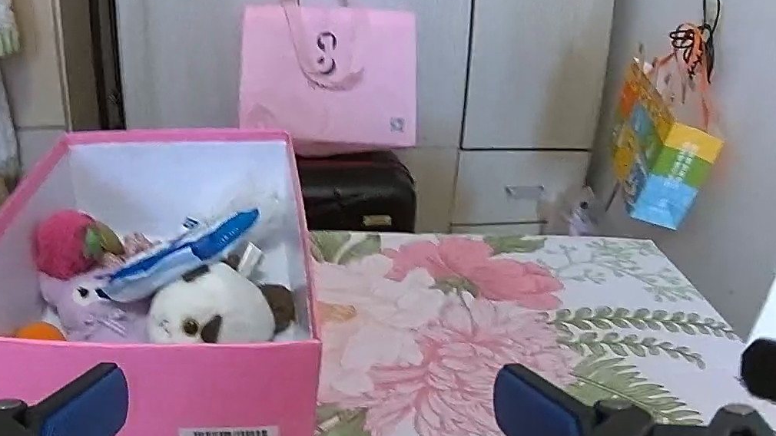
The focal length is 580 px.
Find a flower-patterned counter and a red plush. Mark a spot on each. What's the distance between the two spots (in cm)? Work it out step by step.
Flower-patterned counter: pixel (452, 345), depth ≈ 41.4 cm
Red plush: pixel (68, 246), depth ≈ 39.9 cm
Gap in the image plane ≈ 29.4 cm
Depth gap = 41.4 − 39.9 = 1.5 cm
Total distance = √(gap in the image plane² + depth gap²) = √(29.4² + 1.5²) = 29.4 cm
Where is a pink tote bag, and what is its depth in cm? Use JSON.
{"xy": [327, 77], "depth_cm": 97.6}
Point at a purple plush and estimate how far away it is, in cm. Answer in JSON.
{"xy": [87, 311], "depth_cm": 37.7}
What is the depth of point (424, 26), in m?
1.055
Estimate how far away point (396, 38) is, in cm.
96.9
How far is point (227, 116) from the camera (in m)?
1.115
